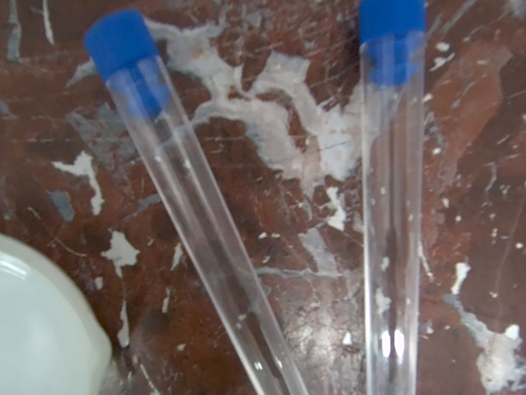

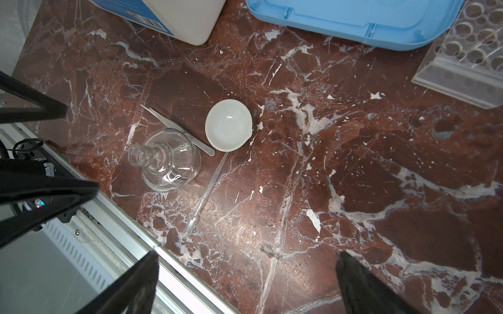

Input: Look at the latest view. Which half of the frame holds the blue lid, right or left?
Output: right
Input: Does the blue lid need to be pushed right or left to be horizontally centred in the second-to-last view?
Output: right
